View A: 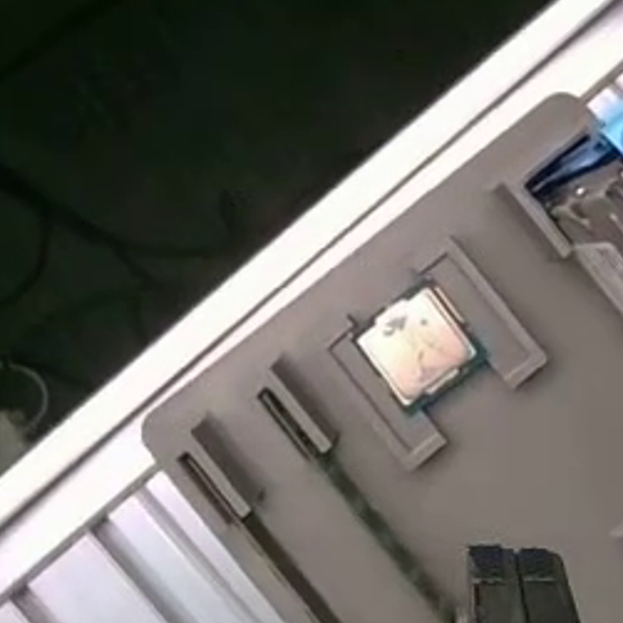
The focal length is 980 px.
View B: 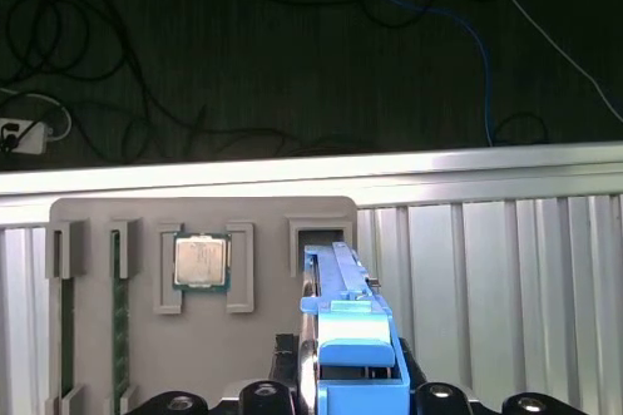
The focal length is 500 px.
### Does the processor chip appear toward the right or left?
left

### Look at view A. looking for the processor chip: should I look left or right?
right

